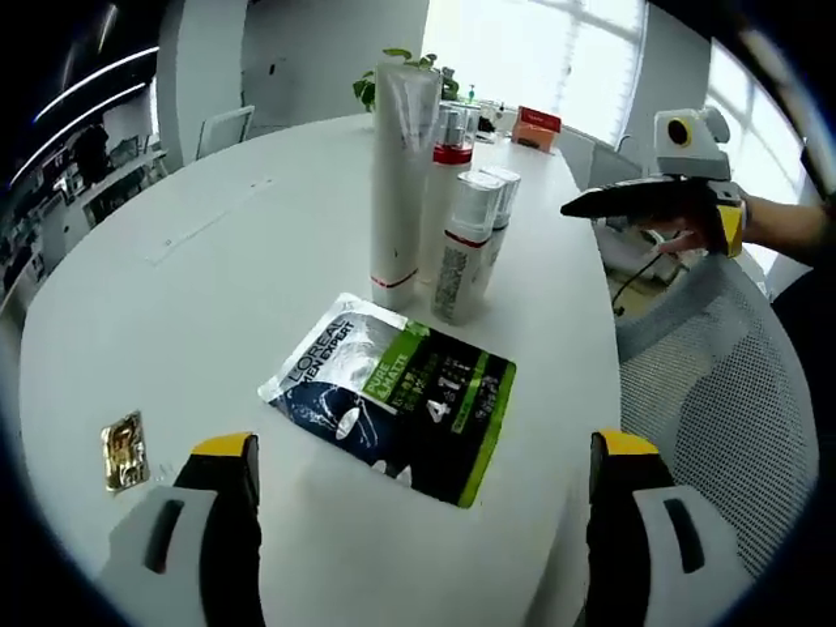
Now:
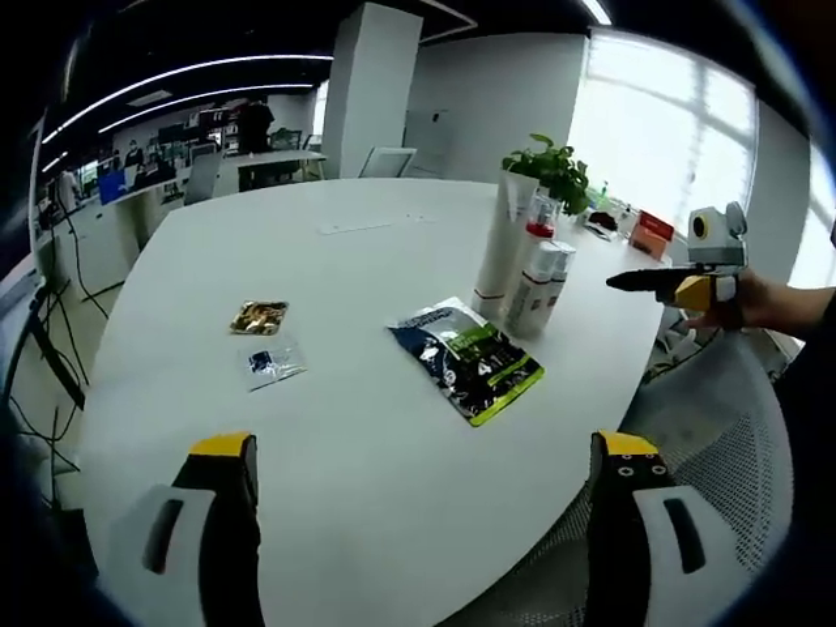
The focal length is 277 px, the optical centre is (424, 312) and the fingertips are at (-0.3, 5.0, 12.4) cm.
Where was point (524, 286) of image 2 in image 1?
[453, 253]
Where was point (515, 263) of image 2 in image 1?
[423, 215]
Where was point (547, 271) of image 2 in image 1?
[486, 220]
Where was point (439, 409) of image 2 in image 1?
[405, 506]
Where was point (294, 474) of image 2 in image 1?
out of view
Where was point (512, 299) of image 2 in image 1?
[437, 274]
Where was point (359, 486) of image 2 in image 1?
out of view
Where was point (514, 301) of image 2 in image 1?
[440, 276]
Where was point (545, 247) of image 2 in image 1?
[479, 183]
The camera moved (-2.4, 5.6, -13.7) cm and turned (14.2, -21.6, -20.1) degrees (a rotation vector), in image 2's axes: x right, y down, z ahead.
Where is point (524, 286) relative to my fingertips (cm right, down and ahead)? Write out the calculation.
In image 1: (453, 253)
Lens distortion: small
Corrected for the turn = (453, 253) rotated by (-14.2, 21.6, 20.1) degrees = (574, 354)
Parallax in y = 354 - 286 = 68 px
Pixels from centre = 354 - 312 = 42 px
Depth = (focal length * move down - pixels from centre * move ahead) / parallax = (277 * 5.6 - 42 * (-13.7)) / 68 = (1551.2 - (-575.4)) / 68 = 2126.6 / 68 = 31.3 cm
Right of the camera: about 11.9 cm
Down from the camera: about -3.1 cm
Offset = (right, down, depth) - fingertips = (11.9, -3.1, 31.3) - (-0.3, 5.0, 12.4) = (12.2, -8.1, 18.9) cm
Would closing now pinch that exact spot? no
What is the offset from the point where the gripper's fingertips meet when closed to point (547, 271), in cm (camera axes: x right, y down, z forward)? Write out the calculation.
In image 1: (486, 220)
Lens distortion: too large to triangulate
Depth by eye: about 28.8 cm
Right of the camera: about 14.0 cm
Down from the camera: about -4.7 cm
Offset = (right, down, depth) - fingertips = (14.0, -4.7, 28.8) - (-0.3, 5.0, 12.4) = (14.3, -9.7, 16.4) cm
Would closing now pinch that exact spot? no
